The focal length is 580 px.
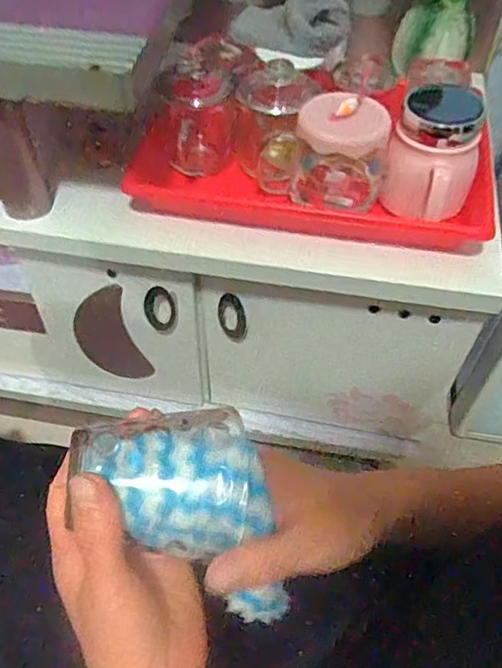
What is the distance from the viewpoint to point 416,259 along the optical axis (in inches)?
23.29

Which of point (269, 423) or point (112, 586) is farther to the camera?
point (269, 423)

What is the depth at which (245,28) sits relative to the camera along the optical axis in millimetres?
666

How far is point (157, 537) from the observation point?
0.887ft

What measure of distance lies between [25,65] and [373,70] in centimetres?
37.2

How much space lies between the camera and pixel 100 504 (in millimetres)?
252

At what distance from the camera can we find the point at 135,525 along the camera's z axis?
0.877 ft

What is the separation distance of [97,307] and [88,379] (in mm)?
178

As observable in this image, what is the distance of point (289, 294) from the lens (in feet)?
2.082

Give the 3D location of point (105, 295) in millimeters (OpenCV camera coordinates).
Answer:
(-177, -42, 702)

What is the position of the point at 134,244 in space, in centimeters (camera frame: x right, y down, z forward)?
(-12.0, -8.9, 60.3)

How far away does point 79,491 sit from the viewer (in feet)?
0.822

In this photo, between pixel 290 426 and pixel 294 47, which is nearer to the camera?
pixel 294 47

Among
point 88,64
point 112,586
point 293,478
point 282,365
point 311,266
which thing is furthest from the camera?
point 282,365

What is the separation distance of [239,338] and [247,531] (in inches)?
18.65

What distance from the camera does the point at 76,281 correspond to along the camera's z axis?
0.691 m

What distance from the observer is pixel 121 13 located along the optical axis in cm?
76.6

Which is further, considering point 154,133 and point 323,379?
point 323,379

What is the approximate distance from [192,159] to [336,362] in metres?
0.298

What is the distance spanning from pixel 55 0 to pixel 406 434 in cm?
73.8

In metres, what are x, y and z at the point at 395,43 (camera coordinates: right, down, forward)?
(0.176, -0.350, 0.751)

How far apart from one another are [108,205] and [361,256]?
0.273 m

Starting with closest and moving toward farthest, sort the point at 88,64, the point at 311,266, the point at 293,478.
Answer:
1. the point at 293,478
2. the point at 88,64
3. the point at 311,266
